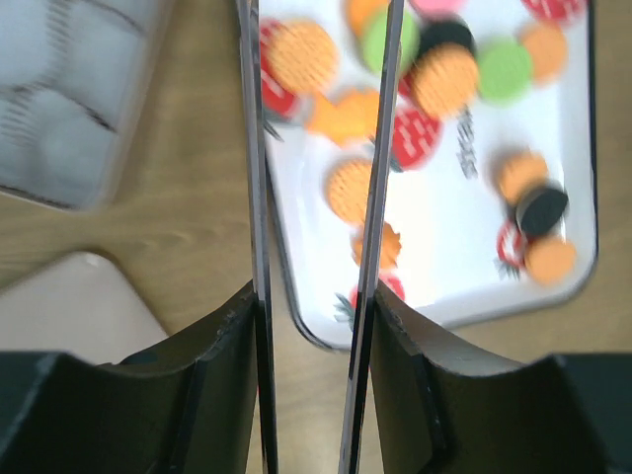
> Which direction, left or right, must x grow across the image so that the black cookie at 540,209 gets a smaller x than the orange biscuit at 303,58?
left
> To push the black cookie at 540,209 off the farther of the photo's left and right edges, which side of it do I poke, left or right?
right
